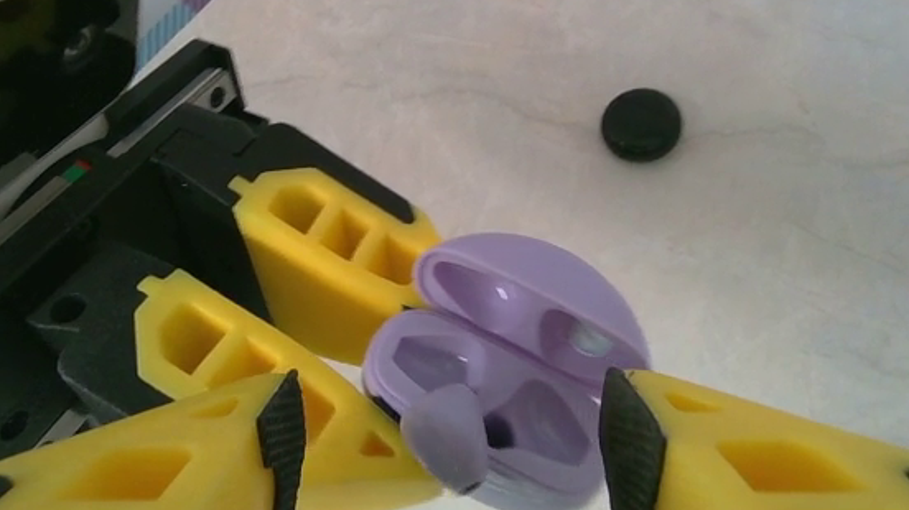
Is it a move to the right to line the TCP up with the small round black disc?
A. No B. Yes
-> B
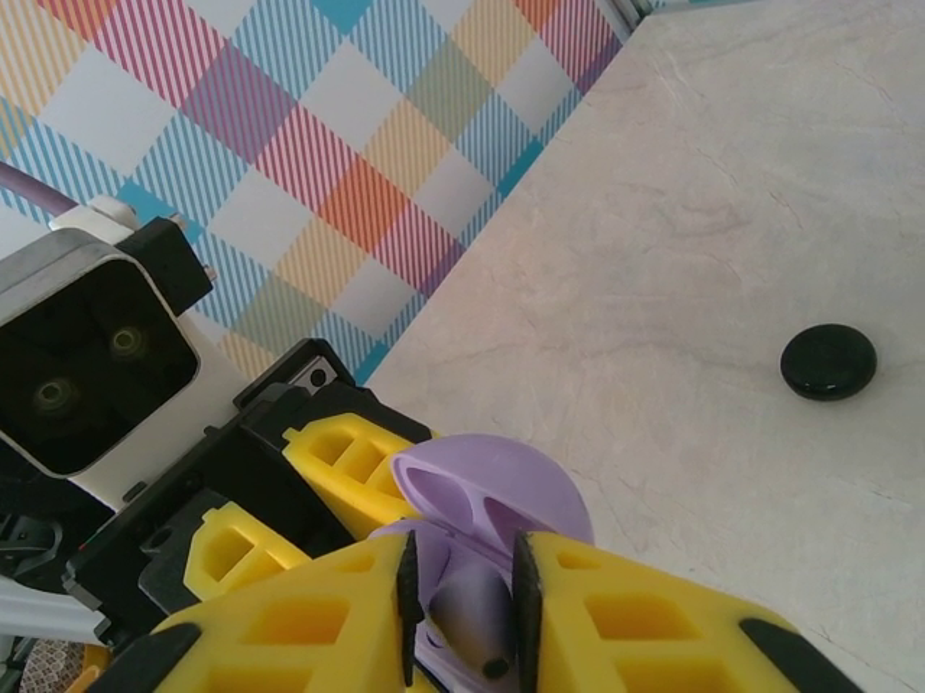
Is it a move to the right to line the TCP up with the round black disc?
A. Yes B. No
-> A
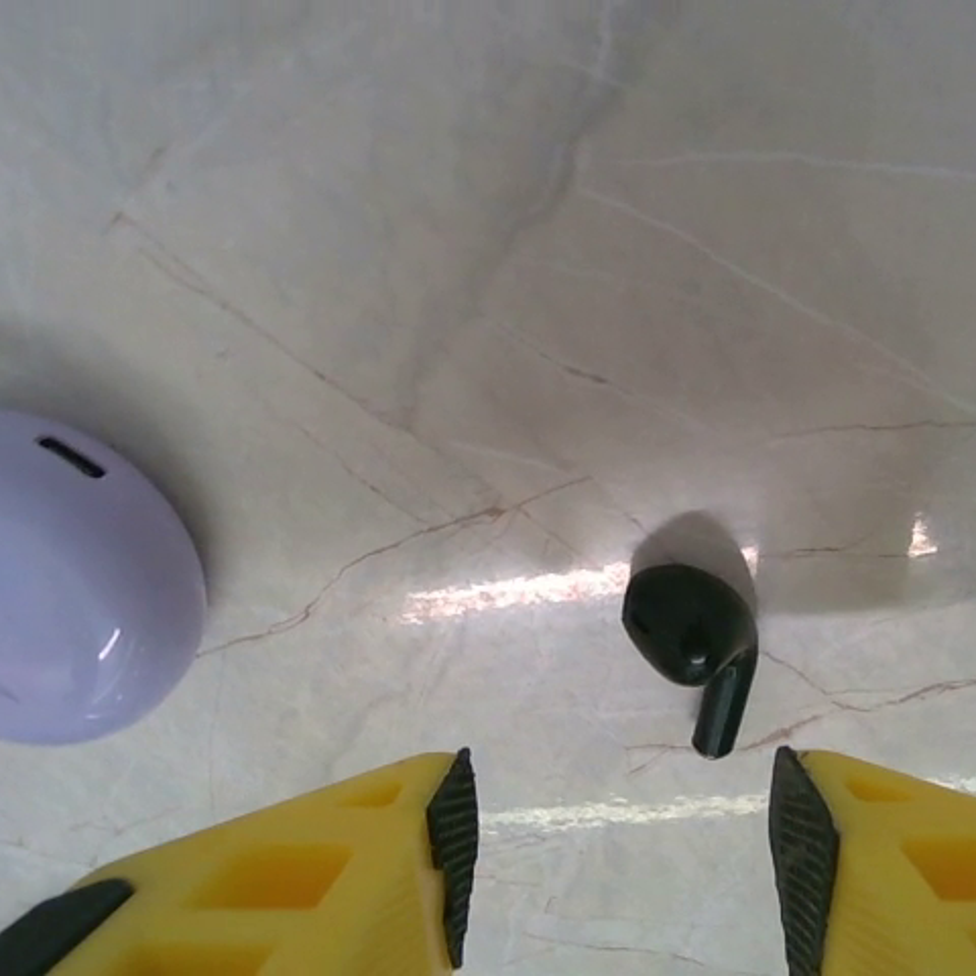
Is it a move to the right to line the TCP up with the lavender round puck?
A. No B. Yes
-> A
